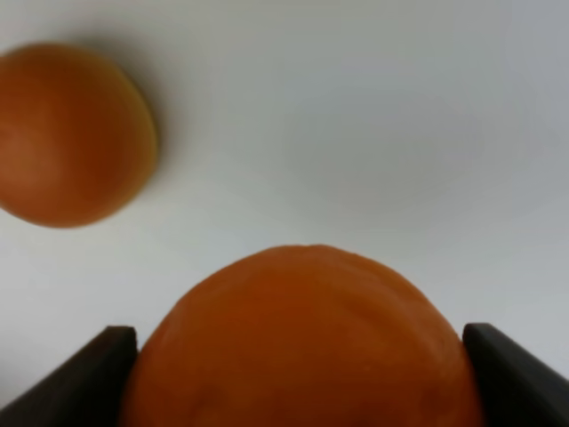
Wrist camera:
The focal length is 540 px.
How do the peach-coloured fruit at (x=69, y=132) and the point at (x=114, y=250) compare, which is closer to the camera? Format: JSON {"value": "peach-coloured fruit at (x=69, y=132)"}
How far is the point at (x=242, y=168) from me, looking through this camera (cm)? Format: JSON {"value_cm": 24.2}
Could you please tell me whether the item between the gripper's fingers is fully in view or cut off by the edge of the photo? Cut off by the edge
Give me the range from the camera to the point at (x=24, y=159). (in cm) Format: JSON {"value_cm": 19.0}
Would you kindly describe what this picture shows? Two rounded orange-red objects are seen against a pale surface, with the larger one between dark gripper fingertips at the bottom and the other at the upper left.
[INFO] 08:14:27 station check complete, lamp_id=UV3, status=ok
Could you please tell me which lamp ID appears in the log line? The lamp ID in the log line is UV3.
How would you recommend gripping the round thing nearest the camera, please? Gently, from both sides
